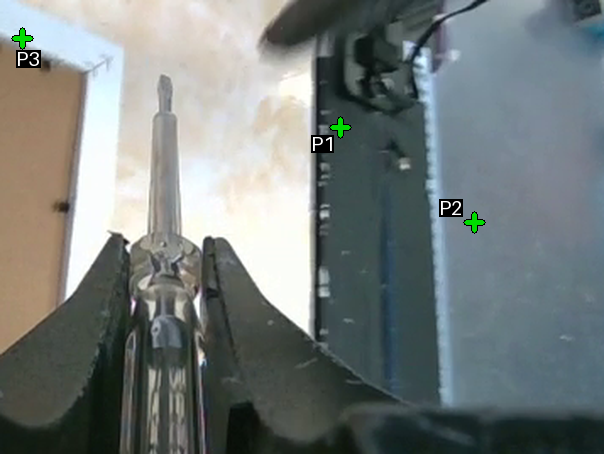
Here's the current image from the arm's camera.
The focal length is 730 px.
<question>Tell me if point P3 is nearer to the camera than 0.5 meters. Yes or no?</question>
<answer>Yes</answer>
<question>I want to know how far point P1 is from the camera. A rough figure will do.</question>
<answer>0.47 meters</answer>
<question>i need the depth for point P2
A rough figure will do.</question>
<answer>0.58 meters</answer>
